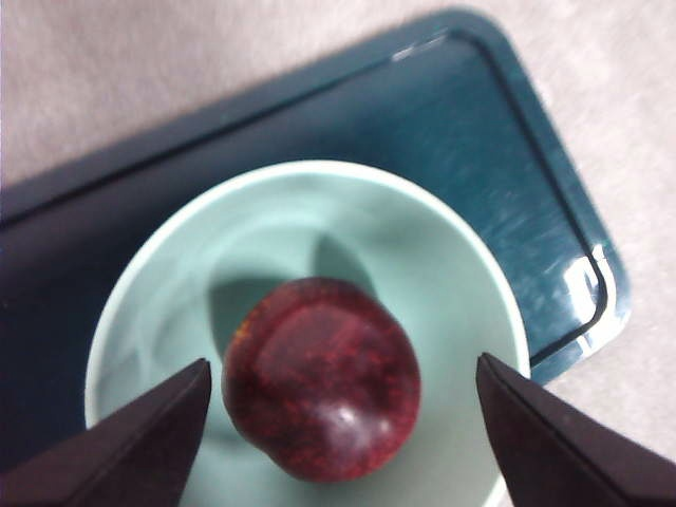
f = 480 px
| camera range to pixel (358,470) | 13.5 cm |
| farther item, the plum vs pixel (317,160) | pixel (317,160) |
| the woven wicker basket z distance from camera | not visible |
| pixel (98,101) depth from viewpoint | 17.8 cm |
